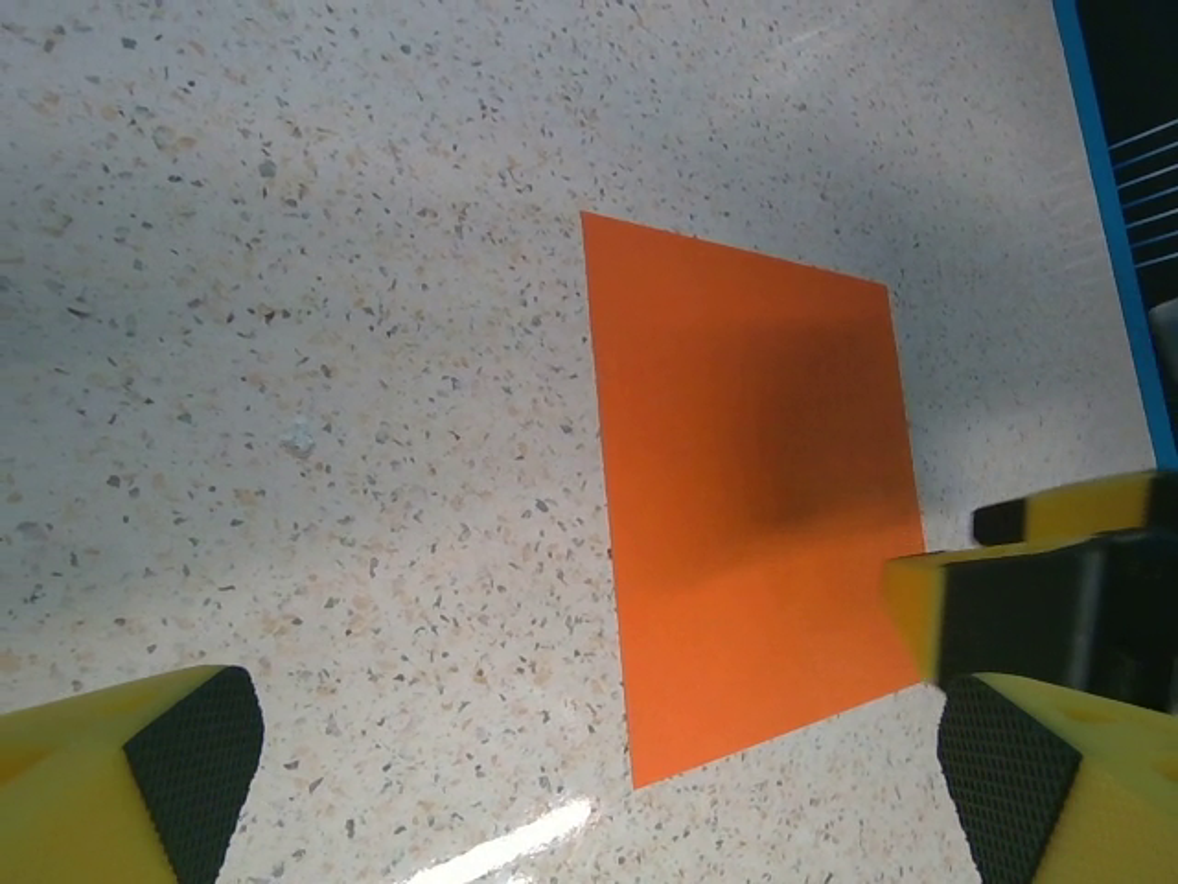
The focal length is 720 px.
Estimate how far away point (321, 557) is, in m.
0.178
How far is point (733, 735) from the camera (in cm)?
25.0
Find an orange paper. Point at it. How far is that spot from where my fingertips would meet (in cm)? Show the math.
Where the fingertips would meet: at (598, 704), depth ≈ 9.3 cm
Orange paper: at (762, 487), depth ≈ 27.9 cm
Forward = object depth − fingertip depth = 27.9 − 9.3 = 18.6 cm
Right of the fingertips ≈ 6.7 cm
Down from the fingertips ≈ -1.6 cm
Straight-line distance = √(forward² + right² + down²) = √(18.6² + 6.7² + (-1.6)²) = 19.8 cm
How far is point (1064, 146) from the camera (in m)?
0.551
